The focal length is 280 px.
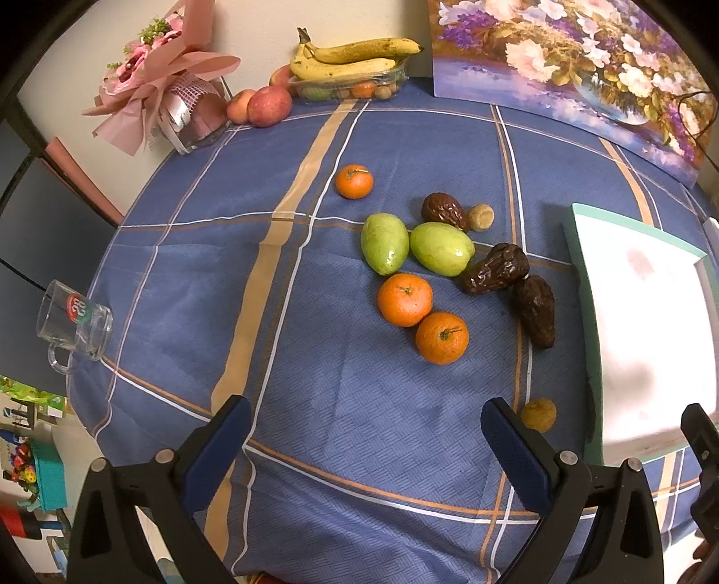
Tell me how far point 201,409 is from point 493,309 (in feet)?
0.847

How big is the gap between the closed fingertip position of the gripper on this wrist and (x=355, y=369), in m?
0.067

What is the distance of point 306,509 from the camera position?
162mm

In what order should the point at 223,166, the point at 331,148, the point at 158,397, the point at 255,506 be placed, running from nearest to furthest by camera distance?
the point at 255,506, the point at 158,397, the point at 331,148, the point at 223,166

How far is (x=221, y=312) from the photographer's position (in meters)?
0.233

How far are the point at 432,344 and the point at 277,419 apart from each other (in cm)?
12.6

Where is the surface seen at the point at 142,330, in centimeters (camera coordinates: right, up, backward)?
(-26.0, -1.7, -24.7)

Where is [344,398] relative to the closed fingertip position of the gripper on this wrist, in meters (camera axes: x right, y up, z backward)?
(-0.013, -0.024, -0.060)

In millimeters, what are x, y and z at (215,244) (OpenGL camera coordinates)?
(-165, 80, -267)

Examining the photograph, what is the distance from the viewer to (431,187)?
0.246m

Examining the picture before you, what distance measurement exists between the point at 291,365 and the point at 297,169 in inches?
8.96

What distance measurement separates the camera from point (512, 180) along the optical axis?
236mm

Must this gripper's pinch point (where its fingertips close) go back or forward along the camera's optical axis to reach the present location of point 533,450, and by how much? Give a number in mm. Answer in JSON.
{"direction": "back", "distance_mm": 65}

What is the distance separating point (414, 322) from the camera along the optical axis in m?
0.186

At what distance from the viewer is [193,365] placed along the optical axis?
219mm

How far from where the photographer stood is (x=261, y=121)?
1.100ft

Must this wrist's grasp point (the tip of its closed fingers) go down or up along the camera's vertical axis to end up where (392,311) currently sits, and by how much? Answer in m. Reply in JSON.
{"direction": "up", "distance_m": 0.037}

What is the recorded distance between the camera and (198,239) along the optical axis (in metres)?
0.277

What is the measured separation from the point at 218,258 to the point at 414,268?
0.653 feet

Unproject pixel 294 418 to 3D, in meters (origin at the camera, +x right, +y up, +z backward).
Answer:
(-0.051, -0.077, -0.191)

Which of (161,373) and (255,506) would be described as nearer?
(255,506)

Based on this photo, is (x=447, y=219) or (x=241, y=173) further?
(x=241, y=173)

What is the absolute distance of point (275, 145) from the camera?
1.048ft

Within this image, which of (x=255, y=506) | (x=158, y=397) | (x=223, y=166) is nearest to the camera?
(x=255, y=506)

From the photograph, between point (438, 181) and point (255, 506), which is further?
point (438, 181)

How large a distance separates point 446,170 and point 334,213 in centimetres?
12.7

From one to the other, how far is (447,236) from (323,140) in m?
0.231
